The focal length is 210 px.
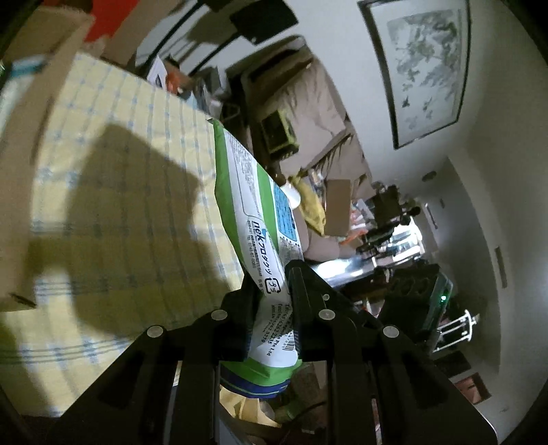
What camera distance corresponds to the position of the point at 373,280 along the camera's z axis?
2.148 metres

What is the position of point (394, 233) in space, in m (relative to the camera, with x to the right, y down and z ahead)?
(2.185, 0.235, 3.338)

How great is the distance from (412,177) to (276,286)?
3598mm

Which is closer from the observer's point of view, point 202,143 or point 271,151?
point 202,143

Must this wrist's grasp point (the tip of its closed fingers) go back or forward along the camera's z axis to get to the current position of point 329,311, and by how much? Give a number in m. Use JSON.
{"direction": "back", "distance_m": 0.050}

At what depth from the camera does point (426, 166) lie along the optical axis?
2.571 metres

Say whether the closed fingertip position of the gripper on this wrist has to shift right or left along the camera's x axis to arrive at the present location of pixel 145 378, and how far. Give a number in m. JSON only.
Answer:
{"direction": "left", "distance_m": 0.039}

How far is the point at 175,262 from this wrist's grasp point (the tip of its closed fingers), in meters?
0.122

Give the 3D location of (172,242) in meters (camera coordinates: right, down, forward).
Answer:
(-0.106, 0.023, 0.205)

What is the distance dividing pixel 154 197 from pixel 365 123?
1736 millimetres

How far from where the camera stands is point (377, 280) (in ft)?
6.860

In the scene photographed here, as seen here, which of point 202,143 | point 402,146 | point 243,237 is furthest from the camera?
point 402,146

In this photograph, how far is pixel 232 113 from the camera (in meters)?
0.739

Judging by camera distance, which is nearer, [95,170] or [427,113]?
[95,170]

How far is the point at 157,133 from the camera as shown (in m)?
0.235

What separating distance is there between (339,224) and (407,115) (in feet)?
4.209

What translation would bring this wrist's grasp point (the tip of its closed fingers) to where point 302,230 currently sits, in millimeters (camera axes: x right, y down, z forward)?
(158, 19, 959)

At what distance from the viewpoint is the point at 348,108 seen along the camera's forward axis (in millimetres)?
1293

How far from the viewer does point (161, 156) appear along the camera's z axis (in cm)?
23.1

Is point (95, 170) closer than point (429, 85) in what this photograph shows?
Yes

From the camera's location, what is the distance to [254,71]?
0.836 metres

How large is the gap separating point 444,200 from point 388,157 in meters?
2.241

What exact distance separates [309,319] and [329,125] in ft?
3.820

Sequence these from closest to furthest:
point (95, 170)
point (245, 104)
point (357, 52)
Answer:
point (95, 170) < point (245, 104) < point (357, 52)

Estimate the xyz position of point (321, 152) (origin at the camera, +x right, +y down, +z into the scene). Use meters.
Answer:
(0.318, -0.443, 1.309)

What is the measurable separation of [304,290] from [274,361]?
4.1cm

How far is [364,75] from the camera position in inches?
39.99
